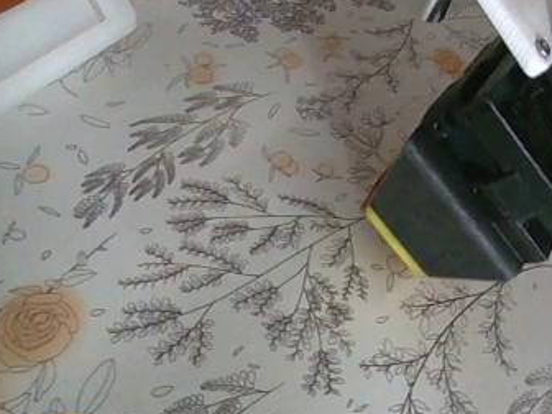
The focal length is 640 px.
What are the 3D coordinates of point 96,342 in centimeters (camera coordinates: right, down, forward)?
(-6.1, 4.6, 22.8)

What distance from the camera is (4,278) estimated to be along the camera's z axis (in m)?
0.237

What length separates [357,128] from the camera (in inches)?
12.19

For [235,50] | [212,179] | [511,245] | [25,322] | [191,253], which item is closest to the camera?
[511,245]

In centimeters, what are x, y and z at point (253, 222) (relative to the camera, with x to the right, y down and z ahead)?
(-0.9, 0.6, 26.8)

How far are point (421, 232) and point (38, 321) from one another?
13.4 cm

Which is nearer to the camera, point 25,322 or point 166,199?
point 25,322

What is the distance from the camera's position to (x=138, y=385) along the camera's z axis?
22.2 centimetres

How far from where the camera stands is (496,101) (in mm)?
169

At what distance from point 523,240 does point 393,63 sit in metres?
0.170

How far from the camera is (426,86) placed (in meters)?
0.337

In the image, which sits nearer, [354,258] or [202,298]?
[202,298]

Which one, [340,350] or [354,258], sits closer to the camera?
[340,350]

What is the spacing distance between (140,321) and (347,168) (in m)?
0.115

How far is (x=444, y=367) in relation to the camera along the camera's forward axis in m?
0.243

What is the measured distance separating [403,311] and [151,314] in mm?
97

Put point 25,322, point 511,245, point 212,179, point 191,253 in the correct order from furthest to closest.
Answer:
point 212,179 > point 191,253 > point 25,322 > point 511,245

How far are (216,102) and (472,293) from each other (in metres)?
0.145

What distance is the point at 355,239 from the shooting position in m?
0.271

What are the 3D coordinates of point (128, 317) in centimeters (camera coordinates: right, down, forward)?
(-5.1, 3.9, 23.6)

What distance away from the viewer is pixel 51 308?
233 millimetres

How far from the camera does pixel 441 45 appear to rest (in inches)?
14.18

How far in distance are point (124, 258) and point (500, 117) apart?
0.149 meters
